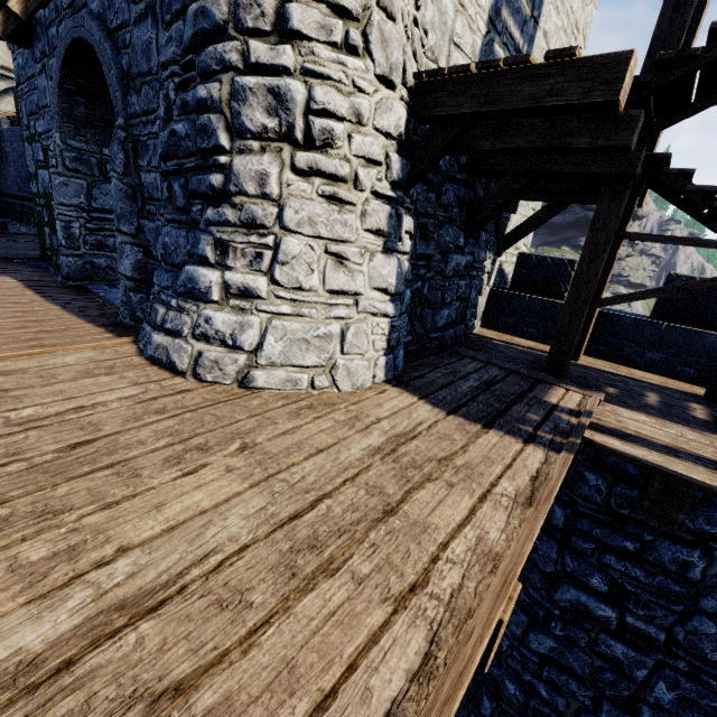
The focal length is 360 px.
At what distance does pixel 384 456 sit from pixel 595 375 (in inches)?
217

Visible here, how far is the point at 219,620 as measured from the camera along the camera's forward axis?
1.68 m

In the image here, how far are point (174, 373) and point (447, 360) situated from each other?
161 inches

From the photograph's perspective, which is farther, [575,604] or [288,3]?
[575,604]

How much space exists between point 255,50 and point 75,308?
5.51m

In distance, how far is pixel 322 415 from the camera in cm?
369

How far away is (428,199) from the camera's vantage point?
18.1ft

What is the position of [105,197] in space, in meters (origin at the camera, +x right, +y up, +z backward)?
(-5.44, 3.46, -7.71)

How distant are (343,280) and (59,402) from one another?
9.49 ft

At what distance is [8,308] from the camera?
5.87 m

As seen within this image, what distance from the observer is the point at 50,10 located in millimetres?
6262

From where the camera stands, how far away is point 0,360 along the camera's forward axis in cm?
385

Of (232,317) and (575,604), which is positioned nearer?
(232,317)

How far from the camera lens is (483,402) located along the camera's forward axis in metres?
4.52

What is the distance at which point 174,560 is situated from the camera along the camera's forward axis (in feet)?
6.32

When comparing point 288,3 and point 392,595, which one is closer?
point 392,595

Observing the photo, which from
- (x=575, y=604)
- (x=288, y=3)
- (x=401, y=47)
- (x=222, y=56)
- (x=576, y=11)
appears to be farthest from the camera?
(x=576, y=11)

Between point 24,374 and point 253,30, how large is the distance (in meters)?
3.94

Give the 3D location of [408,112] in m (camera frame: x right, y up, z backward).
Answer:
(0.55, 2.72, -3.96)

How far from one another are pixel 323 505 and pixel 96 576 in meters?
1.26

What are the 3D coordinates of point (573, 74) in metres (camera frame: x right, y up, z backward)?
(1.81, 2.39, -3.02)

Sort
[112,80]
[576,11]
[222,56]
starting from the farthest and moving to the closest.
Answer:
[576,11] > [112,80] > [222,56]

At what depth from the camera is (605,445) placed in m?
3.97
